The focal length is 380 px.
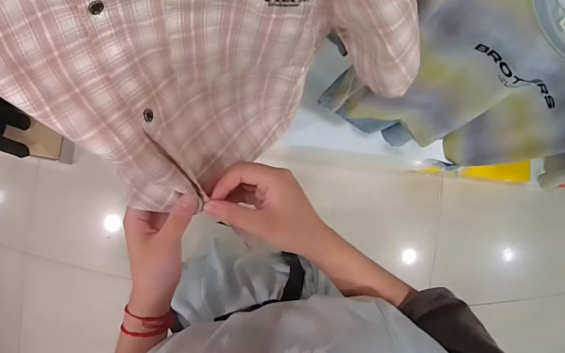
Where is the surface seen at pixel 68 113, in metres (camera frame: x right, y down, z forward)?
(-0.144, -0.042, 0.221)

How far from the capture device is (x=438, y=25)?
35.2 cm

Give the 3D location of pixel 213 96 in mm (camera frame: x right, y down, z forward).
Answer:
(-65, -76, 346)

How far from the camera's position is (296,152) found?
1151 mm

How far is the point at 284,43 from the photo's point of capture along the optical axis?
0.951ft

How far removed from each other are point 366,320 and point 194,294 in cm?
27.4

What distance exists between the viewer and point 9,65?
0.605ft

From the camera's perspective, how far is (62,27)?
0.207 metres

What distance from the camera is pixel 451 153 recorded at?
0.679m

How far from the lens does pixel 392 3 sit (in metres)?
0.208

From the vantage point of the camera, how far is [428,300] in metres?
0.349

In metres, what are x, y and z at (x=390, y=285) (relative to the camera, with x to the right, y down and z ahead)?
(0.114, 0.110, 0.359)

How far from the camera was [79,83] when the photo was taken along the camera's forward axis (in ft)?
0.765
